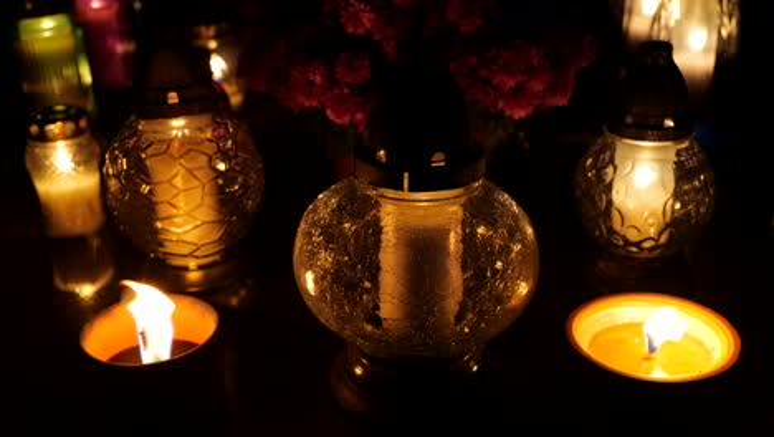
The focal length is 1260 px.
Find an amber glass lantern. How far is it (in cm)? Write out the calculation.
Location: (412, 250)
Endpoints: (399, 403), (432, 78)
Span in the image = √((432 - 399)² + (403 - 78)²) = 327 px
True span ≈ 23.0 cm
Distance = focal length · true span / span in the image = 1260 · 23.0 / 327 = 88.6 cm
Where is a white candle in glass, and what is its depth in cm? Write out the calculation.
Location: (420, 262)
Endpoints: (419, 335), (422, 192)
Span in the image = √((422 - 419)² + (335 - 192)²) = 143 px
True span ≈ 9.9 cm
Distance = focal length · true span / span in the image = 1260 · 9.9 / 143 = 87.2 cm
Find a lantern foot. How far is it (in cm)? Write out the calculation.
Location: (410, 386)
Endpoints: (331, 383), (483, 388)
Span in the image = √((483 - 331)² + (388 - 383)²) = 152 px
True span ≈ 11.1 cm
Distance = focal length · true span / span in the image = 1260 · 11.1 / 152 = 92.0 cm
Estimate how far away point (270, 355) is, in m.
0.990
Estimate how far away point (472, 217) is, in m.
0.897
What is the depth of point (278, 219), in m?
1.224
